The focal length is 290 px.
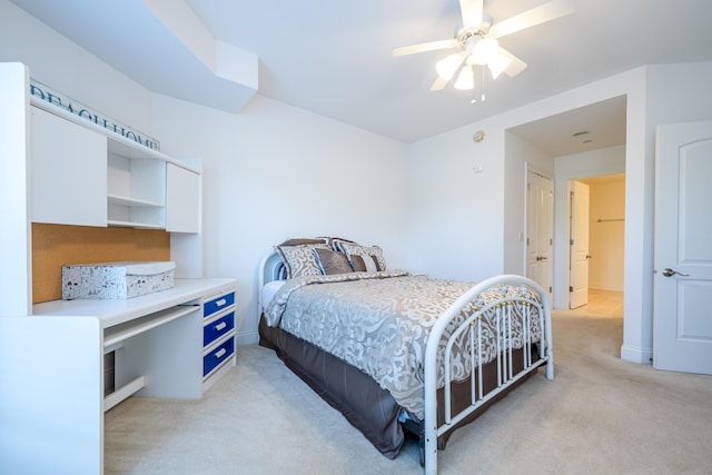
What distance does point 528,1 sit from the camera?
177cm

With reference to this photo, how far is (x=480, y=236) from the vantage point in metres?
3.57

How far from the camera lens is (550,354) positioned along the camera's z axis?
2.10m

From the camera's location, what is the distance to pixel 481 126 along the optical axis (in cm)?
357

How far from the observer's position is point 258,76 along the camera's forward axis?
2.62 meters

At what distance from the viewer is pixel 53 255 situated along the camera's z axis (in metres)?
1.53

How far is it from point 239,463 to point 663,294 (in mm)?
3232

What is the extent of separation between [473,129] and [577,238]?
254cm

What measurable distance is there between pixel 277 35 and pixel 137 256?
1912 millimetres

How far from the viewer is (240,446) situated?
1.43 meters

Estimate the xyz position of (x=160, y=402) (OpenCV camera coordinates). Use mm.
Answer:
(-1224, 1032, 1812)

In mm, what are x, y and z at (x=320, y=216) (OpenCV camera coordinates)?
(-419, -253, 3455)

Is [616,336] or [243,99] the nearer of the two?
[243,99]

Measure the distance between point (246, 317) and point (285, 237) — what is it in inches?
35.7

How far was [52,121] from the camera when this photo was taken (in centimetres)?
126

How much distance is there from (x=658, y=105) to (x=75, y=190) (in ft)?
13.6

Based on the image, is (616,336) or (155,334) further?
(616,336)

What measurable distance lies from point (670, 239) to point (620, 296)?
13.7 feet

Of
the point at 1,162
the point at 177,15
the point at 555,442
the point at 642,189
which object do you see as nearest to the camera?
the point at 1,162

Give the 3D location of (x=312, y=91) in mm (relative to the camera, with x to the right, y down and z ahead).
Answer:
(-442, -1465, 2906)

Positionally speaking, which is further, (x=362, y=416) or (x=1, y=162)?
(x=362, y=416)

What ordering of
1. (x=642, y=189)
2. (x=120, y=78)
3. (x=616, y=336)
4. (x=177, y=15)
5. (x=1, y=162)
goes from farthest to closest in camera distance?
(x=616, y=336), (x=642, y=189), (x=120, y=78), (x=177, y=15), (x=1, y=162)

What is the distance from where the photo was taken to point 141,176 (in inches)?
81.5
